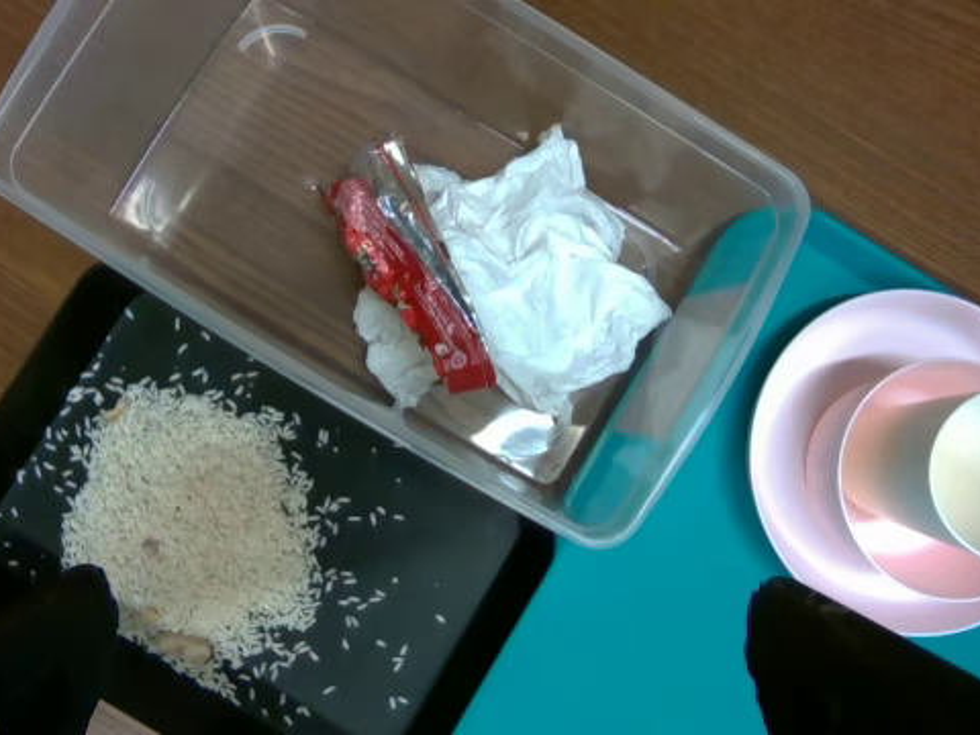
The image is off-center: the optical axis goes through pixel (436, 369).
What is the camera-relative position of the red wrapper, in cm, with the axes x right, y down, z forward?
(-2.0, -6.1, 32.4)
